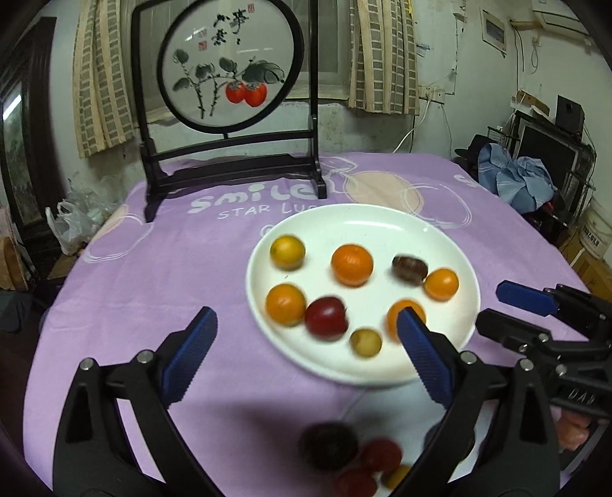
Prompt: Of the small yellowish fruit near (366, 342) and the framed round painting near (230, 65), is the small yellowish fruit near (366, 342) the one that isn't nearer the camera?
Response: No

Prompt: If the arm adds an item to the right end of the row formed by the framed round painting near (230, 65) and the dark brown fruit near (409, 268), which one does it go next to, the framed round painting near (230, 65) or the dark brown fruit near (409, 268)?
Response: The dark brown fruit

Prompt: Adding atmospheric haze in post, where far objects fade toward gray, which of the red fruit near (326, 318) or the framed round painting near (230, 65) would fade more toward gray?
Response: The framed round painting

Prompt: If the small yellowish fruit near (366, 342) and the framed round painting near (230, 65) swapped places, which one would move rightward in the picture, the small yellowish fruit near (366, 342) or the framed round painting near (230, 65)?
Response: The framed round painting

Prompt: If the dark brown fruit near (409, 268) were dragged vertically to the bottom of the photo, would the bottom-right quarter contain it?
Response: Yes

